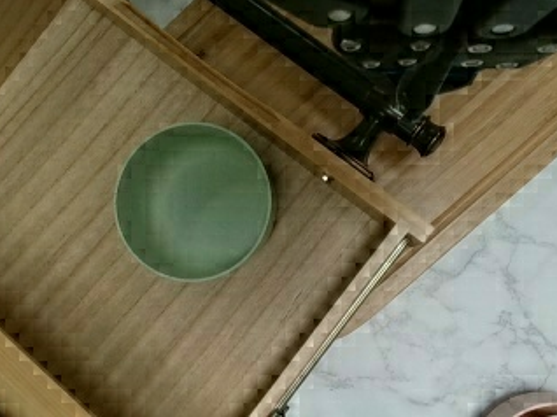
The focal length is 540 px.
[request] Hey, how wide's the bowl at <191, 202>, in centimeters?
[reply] I'd put it at 11.5 cm.
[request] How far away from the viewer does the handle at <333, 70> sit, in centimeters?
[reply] 36.7 cm from the camera.
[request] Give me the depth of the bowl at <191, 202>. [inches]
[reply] Maybe 16.5 in.
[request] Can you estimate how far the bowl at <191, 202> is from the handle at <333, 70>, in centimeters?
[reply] About 14.9 cm apart.
